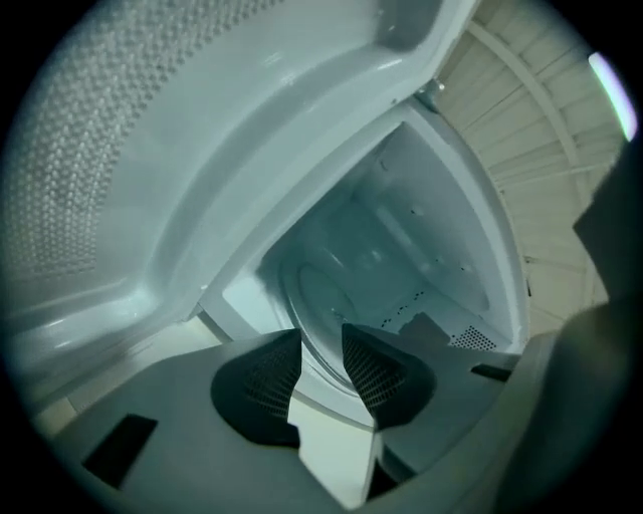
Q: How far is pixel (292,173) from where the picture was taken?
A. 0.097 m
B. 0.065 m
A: B.
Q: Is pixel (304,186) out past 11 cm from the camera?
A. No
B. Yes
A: A.
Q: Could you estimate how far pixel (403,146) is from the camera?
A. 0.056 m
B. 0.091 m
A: B.
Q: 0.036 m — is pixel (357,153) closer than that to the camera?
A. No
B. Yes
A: A.
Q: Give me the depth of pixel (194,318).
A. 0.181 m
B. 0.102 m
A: B.
